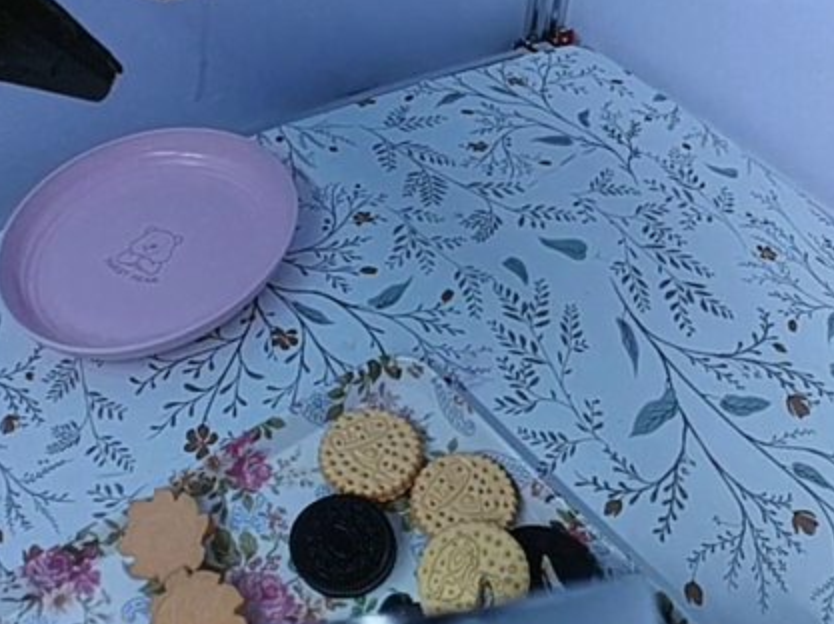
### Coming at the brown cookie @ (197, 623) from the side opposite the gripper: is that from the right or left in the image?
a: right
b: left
b

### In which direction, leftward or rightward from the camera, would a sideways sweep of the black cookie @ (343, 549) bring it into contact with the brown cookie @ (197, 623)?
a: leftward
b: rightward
a

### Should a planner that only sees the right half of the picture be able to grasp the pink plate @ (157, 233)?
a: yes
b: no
b

